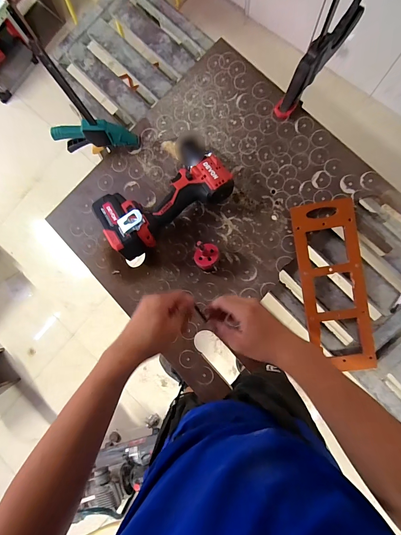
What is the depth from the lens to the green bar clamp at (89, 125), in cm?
47.5
